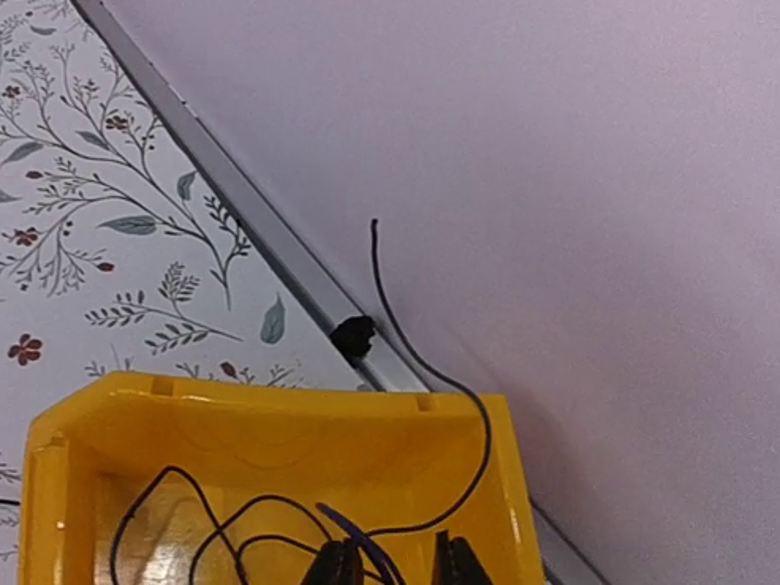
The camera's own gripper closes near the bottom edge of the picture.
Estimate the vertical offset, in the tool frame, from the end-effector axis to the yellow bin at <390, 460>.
Down 6.8 centimetres
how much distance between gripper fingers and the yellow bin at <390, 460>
Around 12.0 centimetres
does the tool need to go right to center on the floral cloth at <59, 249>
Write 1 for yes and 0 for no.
0
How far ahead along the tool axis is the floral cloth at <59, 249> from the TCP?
Around 17.6 centimetres
